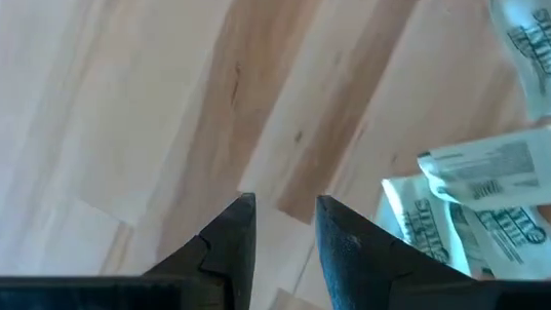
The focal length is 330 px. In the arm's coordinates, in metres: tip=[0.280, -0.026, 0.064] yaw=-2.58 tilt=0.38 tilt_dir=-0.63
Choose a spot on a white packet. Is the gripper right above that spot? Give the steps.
White packet: pixel (535, 13)
Spot straight below the gripper: (297, 191)
Offset right in the picture ≈ 0.110 m
Offset up in the picture ≈ 0.085 m
Picture right, in the arm's axes = (cos(yaw), sin(yaw)) = (cos(-2.58), sin(-2.58)) = (-0.846, -0.533)
Picture up, in the arm's axes = (-sin(yaw), cos(yaw)) = (0.533, -0.846)
Move = offset right × picture right + offset up × picture up = 0.110 × (-0.846, -0.533) + 0.085 × (0.533, -0.846) = (-0.048, -0.131) m
Goal = tip + move = (0.280, -0.026) + (-0.048, -0.131) = (0.232, -0.157) m
Length of the move = √((-0.048)² + (-0.131)²) = 0.140 m
Lined up (within 0.02 m)? 0.140 ≥ 0.02, so no
